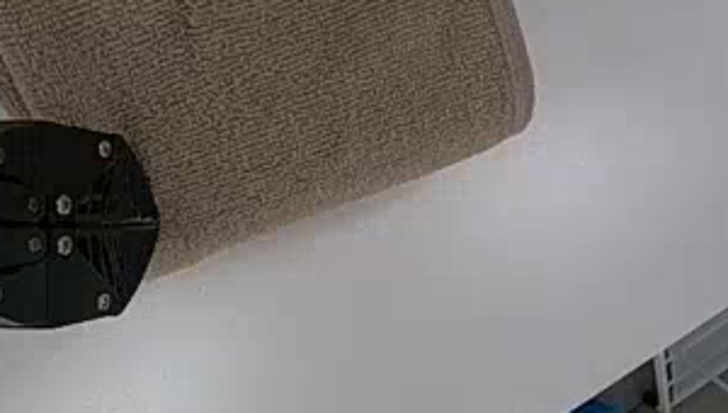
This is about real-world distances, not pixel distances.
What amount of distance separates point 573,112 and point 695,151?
11.3 centimetres

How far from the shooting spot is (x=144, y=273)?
19.0 centimetres

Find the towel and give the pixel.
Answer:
[297,78]

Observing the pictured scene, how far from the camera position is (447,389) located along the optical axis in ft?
1.140

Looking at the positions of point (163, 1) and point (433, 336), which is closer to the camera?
point (163, 1)

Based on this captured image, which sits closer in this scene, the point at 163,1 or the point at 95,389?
the point at 163,1

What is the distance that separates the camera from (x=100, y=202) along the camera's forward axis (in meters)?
0.167

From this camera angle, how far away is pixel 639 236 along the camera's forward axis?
36.6cm

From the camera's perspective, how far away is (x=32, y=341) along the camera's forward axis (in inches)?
9.00

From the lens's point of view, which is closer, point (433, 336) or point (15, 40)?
point (15, 40)

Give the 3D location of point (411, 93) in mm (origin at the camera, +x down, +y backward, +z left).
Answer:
(-49, -234, -20)

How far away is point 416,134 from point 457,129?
0.021 meters

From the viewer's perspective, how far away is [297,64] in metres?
0.211

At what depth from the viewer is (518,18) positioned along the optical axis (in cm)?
25.0

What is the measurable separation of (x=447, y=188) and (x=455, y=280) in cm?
6.0

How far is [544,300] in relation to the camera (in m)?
0.352

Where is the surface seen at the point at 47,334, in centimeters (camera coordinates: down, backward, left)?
(5.8, -23.0, 14.5)

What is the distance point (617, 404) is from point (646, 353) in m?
1.748
